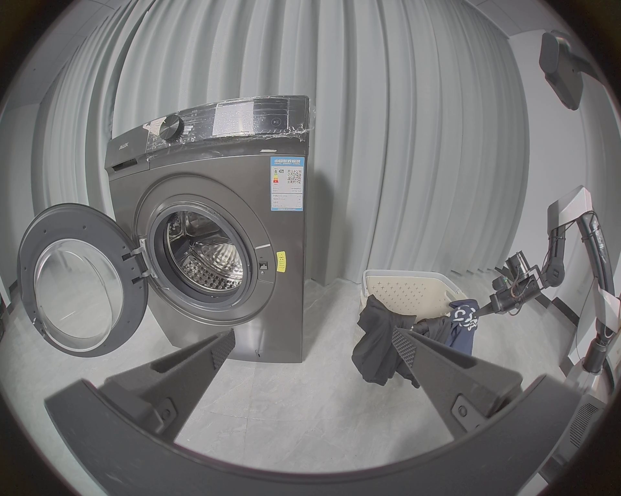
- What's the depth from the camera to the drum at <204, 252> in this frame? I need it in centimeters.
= 69.2
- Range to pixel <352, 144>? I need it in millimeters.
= 829
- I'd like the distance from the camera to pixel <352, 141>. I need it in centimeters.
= 81.4
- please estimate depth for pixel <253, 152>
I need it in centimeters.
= 29.3
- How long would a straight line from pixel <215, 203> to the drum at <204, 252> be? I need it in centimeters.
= 45.9
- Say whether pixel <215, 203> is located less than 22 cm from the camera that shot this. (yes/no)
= No
